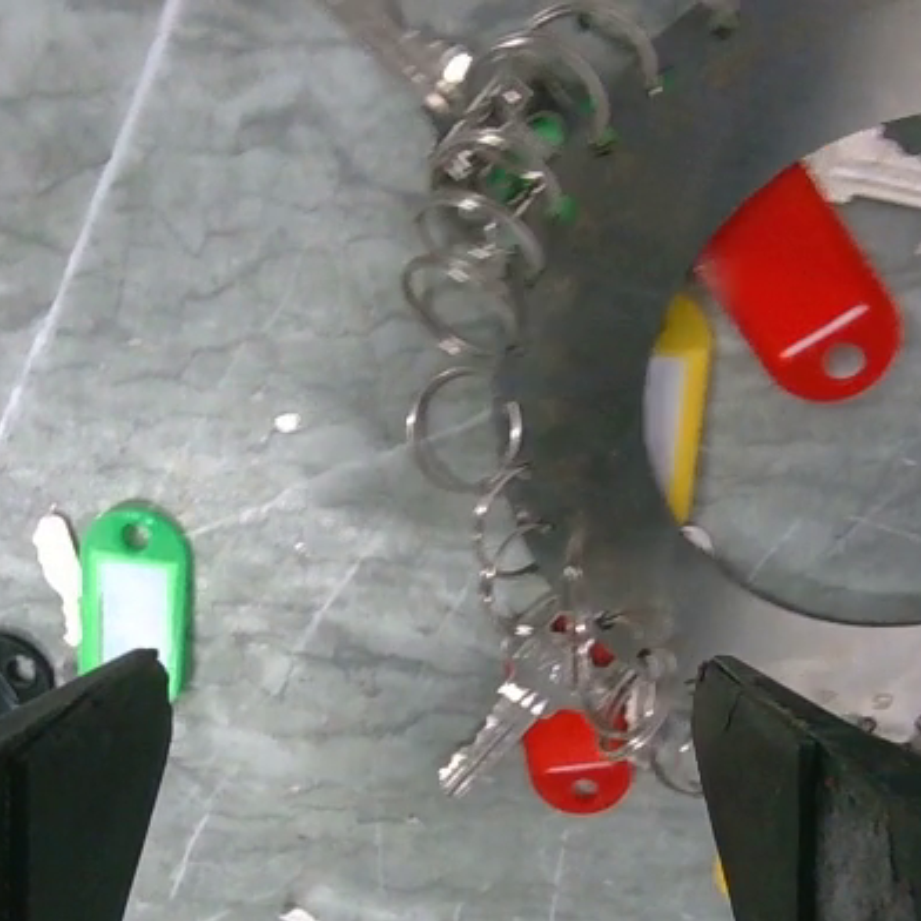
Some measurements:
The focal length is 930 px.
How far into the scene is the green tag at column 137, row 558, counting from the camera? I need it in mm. 191 millimeters.
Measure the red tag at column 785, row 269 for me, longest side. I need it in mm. 36 millimeters.
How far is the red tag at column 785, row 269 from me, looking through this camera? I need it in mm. 145 millimeters.
